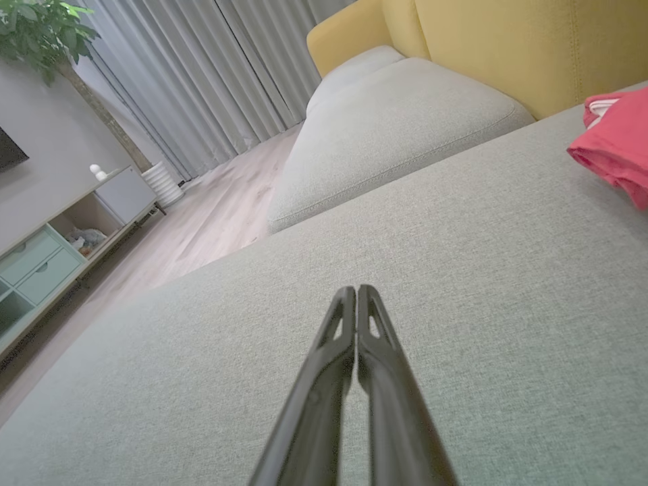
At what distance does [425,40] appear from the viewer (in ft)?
4.558

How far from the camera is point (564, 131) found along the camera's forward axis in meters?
0.344

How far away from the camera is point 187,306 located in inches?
17.15

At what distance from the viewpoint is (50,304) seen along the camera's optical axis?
1.962 m

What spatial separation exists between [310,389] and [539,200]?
10.85 inches

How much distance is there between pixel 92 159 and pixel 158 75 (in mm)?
1156

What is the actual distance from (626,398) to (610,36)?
52.5 centimetres

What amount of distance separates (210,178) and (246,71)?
1.119m

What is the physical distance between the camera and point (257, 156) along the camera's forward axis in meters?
3.259

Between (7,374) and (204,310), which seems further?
(7,374)

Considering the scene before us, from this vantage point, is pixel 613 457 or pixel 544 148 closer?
pixel 613 457

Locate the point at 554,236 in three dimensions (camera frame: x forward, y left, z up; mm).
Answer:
(227, -166, 5)

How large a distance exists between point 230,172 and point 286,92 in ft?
3.510

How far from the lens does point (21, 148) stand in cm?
251.2

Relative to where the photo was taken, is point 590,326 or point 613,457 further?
point 590,326

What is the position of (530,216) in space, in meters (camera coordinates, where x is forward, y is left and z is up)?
(0.254, -0.165, 0.022)

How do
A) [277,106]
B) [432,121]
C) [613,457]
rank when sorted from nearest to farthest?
[613,457] → [432,121] → [277,106]

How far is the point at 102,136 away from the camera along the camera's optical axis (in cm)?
321.9

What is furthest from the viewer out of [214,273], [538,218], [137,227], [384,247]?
[137,227]

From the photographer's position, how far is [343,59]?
8.894 ft

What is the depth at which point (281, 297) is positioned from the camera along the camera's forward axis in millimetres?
334

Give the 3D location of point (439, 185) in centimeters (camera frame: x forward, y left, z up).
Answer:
(36.8, -12.9, 6.4)

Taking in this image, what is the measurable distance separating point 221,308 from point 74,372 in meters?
0.269
